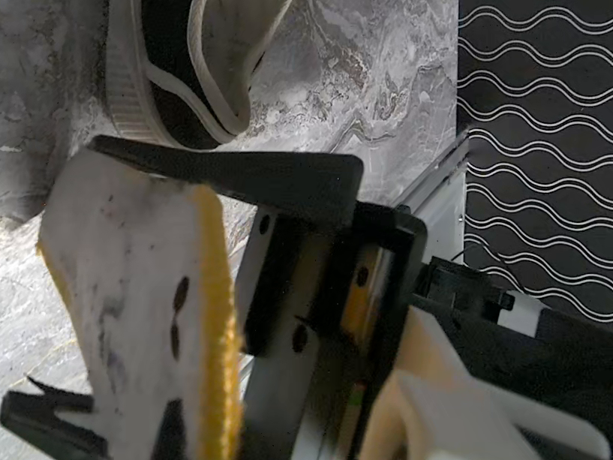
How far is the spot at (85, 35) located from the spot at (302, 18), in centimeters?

Around 20.0 centimeters

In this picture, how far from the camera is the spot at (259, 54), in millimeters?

Around 267 millimeters

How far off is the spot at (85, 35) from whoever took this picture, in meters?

Around 0.247 meters

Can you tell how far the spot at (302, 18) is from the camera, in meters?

Around 0.397 meters

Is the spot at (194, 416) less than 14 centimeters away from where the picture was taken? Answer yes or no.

Yes

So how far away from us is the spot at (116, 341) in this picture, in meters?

Around 0.129 meters

